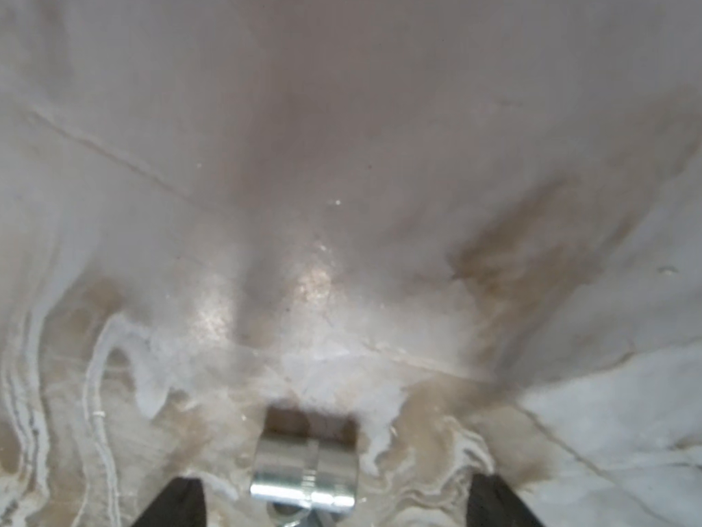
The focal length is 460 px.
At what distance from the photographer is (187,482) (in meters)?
0.09

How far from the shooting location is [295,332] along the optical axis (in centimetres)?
10.1

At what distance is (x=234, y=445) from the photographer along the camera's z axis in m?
0.12

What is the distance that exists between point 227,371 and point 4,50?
7.2 centimetres

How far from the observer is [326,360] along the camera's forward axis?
10.5cm

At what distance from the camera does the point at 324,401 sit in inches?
4.36

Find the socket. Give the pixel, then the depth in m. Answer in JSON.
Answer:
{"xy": [307, 474], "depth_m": 0.108}

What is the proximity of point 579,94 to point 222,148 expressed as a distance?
0.06 meters

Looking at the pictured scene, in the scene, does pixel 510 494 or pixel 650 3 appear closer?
pixel 650 3

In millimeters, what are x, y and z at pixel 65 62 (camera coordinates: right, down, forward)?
(-48, -31, 74)

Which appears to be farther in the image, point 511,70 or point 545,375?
point 545,375

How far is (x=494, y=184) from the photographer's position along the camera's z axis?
0.08 metres

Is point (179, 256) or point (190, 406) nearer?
point (179, 256)

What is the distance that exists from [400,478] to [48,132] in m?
0.11

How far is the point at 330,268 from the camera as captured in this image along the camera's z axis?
0.09 metres

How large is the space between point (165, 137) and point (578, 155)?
7.2cm

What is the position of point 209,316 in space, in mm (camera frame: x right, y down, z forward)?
(-31, 11, 100)

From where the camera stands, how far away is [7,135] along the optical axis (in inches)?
3.18
